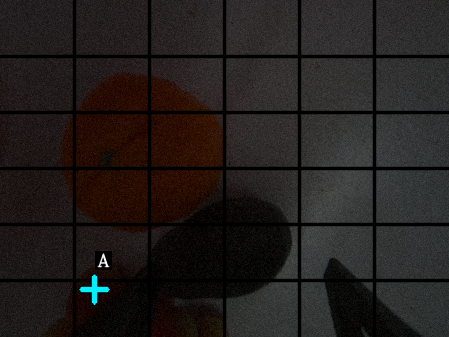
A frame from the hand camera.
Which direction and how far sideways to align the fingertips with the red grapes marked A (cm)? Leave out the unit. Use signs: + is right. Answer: -10.1
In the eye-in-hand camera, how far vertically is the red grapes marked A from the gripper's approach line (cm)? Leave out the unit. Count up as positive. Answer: -4.4
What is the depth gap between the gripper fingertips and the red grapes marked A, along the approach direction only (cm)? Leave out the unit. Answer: 2.2
